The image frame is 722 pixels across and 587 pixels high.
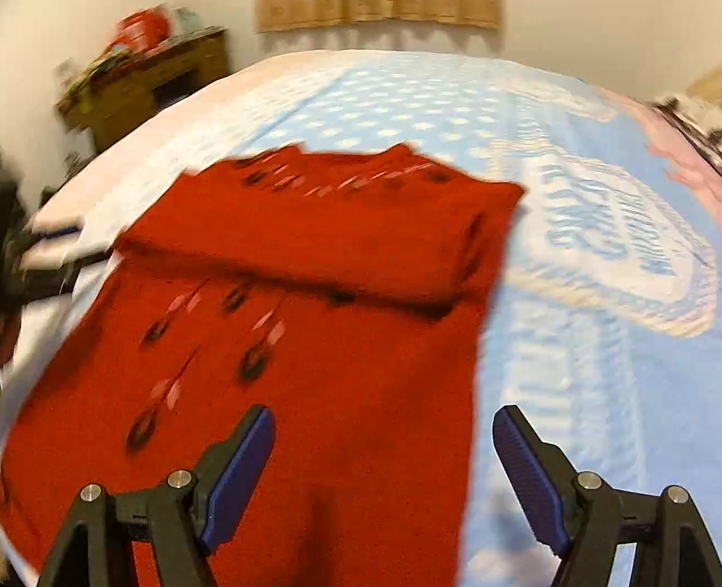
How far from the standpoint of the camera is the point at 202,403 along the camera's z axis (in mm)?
187

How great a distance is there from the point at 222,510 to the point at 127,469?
0.150 meters

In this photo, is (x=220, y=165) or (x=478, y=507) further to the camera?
(x=220, y=165)

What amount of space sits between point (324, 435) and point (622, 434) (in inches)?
7.05

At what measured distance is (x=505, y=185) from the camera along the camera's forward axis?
301mm

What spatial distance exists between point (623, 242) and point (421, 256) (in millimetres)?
235

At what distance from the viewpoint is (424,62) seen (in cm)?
85.6

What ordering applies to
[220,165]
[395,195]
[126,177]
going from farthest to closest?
[126,177] → [220,165] → [395,195]

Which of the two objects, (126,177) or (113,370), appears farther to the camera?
(126,177)

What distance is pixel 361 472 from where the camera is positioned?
0.149 metres

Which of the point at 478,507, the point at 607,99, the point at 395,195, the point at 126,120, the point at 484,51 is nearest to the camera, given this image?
the point at 478,507

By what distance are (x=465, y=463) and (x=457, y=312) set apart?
96 mm

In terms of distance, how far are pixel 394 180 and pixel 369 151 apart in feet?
0.331

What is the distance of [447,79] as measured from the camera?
0.693m

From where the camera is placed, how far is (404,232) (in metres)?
0.271

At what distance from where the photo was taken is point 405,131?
45.6 cm

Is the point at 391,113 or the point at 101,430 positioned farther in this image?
the point at 391,113

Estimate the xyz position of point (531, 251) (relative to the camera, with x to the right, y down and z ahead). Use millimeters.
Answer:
(152, -40, 279)

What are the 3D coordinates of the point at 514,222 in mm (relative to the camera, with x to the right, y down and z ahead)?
(149, -72, 308)

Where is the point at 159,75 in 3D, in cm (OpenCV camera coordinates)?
(-121.4, -132.0, 146.1)

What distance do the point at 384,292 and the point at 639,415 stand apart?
0.194 m

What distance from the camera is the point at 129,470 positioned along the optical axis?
0.496 feet

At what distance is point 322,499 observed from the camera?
14.0 centimetres
